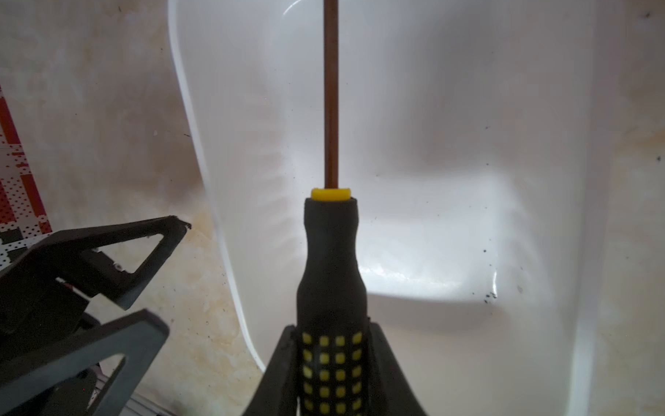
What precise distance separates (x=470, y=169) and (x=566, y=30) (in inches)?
2.49

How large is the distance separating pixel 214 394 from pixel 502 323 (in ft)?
1.112

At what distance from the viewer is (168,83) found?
21.1cm

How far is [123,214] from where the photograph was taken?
28.9 centimetres

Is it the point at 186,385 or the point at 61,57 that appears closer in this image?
the point at 61,57

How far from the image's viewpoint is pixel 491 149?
129 mm

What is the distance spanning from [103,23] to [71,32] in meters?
0.060

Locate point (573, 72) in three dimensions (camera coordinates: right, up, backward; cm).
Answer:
(10.4, 5.5, -11.0)

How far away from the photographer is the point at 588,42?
106mm

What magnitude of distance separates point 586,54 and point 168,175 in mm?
303

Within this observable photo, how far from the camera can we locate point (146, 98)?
0.747 feet

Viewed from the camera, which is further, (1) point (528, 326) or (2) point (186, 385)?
(2) point (186, 385)

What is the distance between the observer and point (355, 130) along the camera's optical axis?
15.5 centimetres

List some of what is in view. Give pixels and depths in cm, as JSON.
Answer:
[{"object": "screwdriver", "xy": [332, 264], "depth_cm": 8.0}]

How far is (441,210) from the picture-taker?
0.482 feet

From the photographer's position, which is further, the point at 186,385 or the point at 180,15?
the point at 186,385

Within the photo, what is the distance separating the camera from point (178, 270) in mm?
272

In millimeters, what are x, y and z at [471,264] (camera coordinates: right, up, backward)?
(82, -31, -148)
